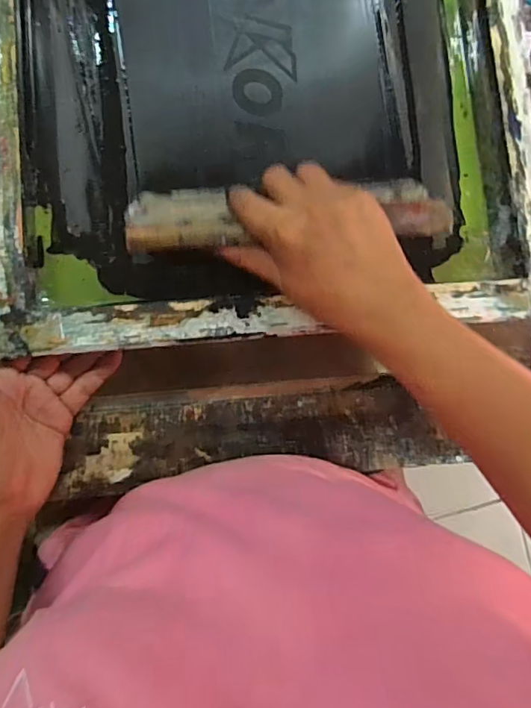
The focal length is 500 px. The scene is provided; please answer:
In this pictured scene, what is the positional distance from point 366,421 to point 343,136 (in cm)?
25.5

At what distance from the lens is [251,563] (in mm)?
285

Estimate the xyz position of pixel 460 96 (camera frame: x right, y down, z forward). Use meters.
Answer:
(0.177, -0.242, 0.438)

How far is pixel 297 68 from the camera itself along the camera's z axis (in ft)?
1.33

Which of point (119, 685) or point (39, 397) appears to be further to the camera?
point (39, 397)

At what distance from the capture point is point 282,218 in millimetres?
321

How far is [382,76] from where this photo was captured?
0.42 meters

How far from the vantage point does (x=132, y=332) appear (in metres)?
0.37

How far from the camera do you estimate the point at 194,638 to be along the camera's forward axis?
0.25 meters

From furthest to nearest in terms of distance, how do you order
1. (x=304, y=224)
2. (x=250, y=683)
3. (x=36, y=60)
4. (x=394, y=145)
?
1. (x=394, y=145)
2. (x=36, y=60)
3. (x=304, y=224)
4. (x=250, y=683)

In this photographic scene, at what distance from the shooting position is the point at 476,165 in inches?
17.63

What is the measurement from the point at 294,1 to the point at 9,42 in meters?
0.25

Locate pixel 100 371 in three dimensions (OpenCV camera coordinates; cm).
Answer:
(-13.7, 0.7, 40.4)

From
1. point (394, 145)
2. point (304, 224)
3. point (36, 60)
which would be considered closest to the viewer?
point (304, 224)

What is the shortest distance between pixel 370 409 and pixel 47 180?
344 mm

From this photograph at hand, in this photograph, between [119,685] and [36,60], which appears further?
[36,60]

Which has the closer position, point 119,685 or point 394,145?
point 119,685

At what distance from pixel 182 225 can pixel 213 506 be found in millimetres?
186

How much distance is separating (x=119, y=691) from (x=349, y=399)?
0.958ft

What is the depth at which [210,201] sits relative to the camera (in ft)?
1.23

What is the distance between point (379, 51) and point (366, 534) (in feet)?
1.29

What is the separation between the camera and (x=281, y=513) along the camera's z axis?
1.056ft

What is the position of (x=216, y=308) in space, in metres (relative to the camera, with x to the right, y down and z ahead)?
(-0.041, -0.041, 0.383)
